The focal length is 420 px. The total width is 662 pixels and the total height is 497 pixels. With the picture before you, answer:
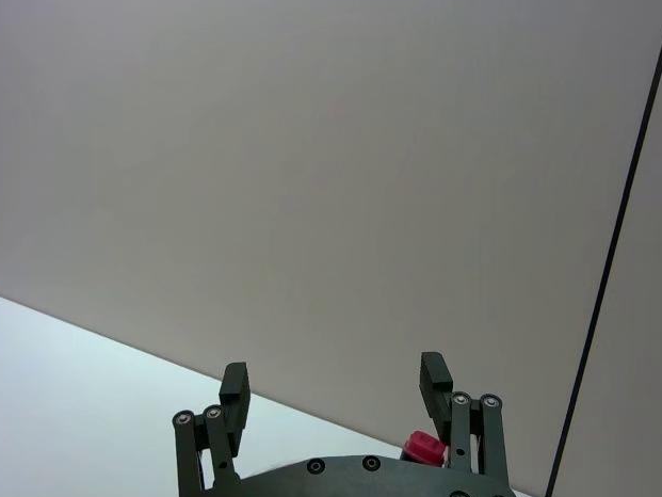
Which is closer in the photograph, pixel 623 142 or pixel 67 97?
pixel 623 142

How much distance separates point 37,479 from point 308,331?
25.1 centimetres

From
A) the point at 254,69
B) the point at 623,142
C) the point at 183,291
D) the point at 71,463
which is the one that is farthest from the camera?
the point at 183,291

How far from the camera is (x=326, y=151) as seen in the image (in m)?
0.40

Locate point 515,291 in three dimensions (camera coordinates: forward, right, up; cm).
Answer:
(34.7, 15.2, -3.6)

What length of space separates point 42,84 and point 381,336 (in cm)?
53.1

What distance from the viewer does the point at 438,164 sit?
36.0 cm

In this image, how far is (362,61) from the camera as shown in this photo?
375mm

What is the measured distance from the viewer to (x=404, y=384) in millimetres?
395

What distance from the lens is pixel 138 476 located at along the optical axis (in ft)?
1.10

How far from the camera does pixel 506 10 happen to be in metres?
0.33

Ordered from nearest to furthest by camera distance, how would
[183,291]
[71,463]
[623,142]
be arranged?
1. [623,142]
2. [71,463]
3. [183,291]

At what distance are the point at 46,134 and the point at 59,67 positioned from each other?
0.289 feet

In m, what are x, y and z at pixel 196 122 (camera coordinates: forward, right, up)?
(0.454, -0.146, 0.138)

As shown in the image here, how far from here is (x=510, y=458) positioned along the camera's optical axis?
14.33 inches

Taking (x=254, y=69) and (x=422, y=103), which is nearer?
(x=422, y=103)

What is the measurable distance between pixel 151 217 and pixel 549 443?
0.47 m

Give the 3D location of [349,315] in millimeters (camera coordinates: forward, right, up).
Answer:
(410, 18, -65)

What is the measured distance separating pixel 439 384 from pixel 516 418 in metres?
0.26

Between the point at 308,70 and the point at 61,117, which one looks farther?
the point at 61,117

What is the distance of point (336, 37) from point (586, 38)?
201mm

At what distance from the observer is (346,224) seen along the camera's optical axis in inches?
15.74

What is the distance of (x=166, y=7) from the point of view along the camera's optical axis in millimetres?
446
